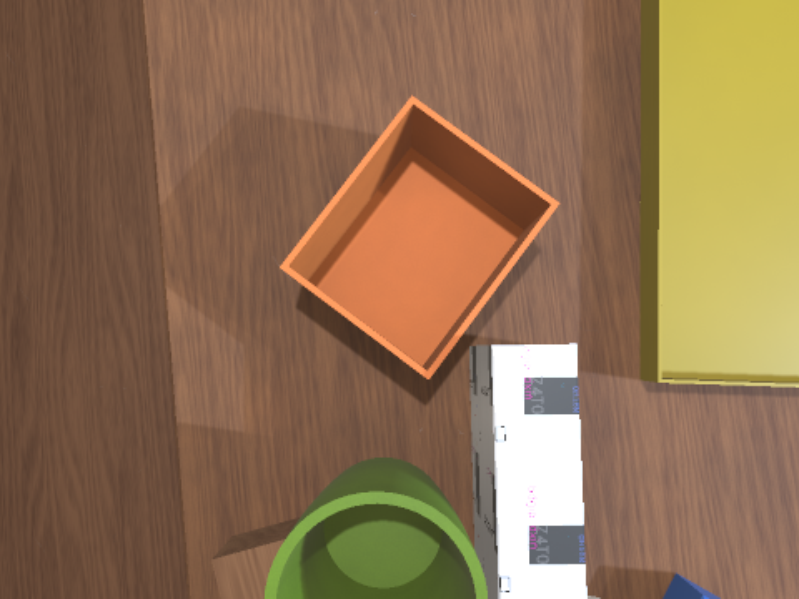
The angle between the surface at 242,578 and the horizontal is 0°.
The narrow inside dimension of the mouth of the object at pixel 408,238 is 8 cm.
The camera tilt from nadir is 4°.
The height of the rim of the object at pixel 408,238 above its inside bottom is 6 cm.
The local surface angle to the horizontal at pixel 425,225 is 0°.
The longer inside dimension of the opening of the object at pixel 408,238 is 9 cm.
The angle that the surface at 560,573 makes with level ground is 0°.
